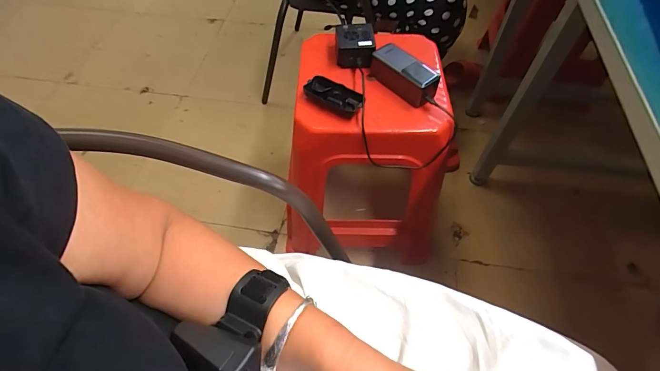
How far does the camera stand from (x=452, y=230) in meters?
1.040

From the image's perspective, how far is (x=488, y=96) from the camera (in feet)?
4.140

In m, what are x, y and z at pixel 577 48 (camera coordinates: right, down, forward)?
(0.809, -0.447, 1.163)

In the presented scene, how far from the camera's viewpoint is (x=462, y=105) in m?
1.406

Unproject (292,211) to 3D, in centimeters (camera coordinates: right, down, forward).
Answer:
(-10.2, 7.1, 96.1)

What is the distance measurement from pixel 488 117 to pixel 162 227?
4.170 feet

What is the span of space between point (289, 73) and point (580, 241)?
129.5 cm

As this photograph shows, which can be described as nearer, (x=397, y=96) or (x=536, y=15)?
(x=397, y=96)

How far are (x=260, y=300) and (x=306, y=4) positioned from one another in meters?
1.074

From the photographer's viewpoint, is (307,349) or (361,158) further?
(361,158)

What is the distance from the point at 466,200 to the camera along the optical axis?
1.109m

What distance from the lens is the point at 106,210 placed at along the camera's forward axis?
0.798 ft

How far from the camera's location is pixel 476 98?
131.0 cm

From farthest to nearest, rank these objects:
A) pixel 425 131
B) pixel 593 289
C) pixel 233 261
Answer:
1. pixel 593 289
2. pixel 425 131
3. pixel 233 261

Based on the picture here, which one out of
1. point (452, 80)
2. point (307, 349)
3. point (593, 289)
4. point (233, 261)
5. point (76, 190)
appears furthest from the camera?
point (452, 80)

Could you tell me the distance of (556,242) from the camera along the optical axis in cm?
100.9

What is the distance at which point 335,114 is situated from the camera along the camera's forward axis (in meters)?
0.645

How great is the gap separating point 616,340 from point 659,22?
826 millimetres

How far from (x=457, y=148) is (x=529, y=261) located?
0.405m

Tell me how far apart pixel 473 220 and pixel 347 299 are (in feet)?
2.640

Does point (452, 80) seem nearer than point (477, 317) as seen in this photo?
No

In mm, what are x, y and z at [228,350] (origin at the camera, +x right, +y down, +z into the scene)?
(-68, 110, 238)

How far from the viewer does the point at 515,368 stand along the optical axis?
0.272 m
